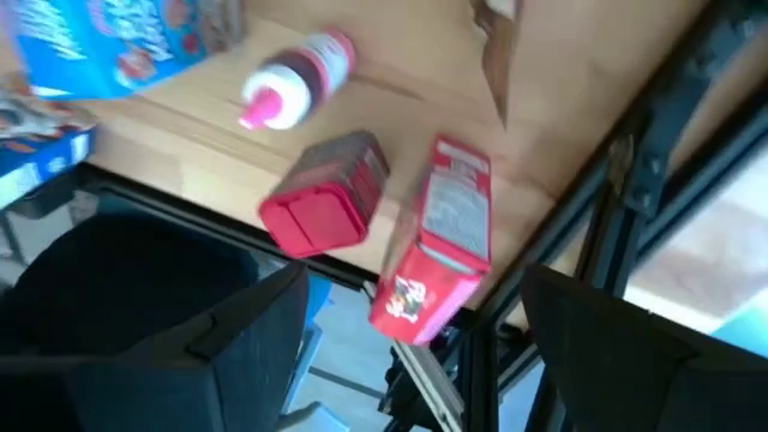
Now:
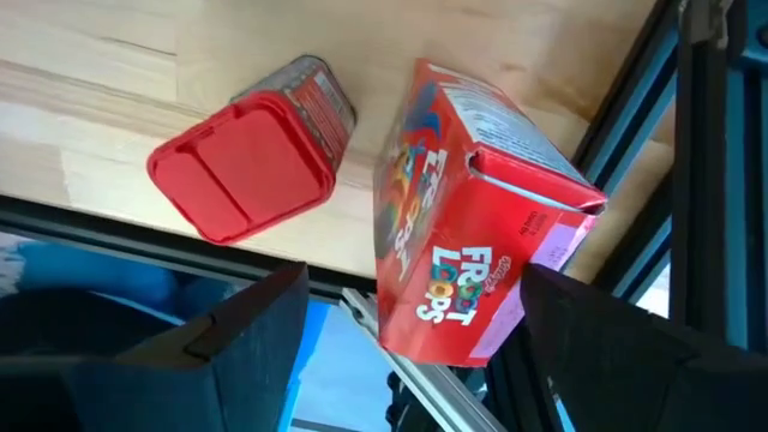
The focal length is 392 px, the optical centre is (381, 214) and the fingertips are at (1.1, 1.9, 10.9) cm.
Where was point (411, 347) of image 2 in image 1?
[383, 327]
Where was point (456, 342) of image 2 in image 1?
[407, 331]
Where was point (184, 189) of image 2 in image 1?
[278, 225]
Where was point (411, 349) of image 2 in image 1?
[383, 328]
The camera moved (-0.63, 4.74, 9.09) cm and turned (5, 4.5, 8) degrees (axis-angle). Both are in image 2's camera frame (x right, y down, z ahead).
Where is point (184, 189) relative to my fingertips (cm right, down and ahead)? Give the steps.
Same point in image 1: (278, 225)
Lens distortion: small
Without the rotation = (278, 225) rotated by (-5, -4.5, -8) degrees = (249, 277)
Shift in y = 277 − 189 = 88 px
Pixels from centre = 277 − 214 = 63 px
Depth = (focal length × move down − pixels from centre × move ahead) / shift = (392 × 4.74 − 63 × 9.09) / 88 = (1858.08 − 572.67) / 88 = 1285.41 / 88 = 14.6 cm
Right of the camera = (x − centre x) × depth / focal length = (184 − 381) × 14.6 / 392 = -7.3 cm
Down from the camera = (y − centre y) × depth / focal length = (189 − 214) × 14.6 / 392 = -0.9 cm
From the fingertips = (right, down, depth) − fingertips = (-7.3, -0.9, 14.6) − (1.1, 1.9, 10.9) = (-8.4, -2.8, 3.7) cm
Between the fingers? no
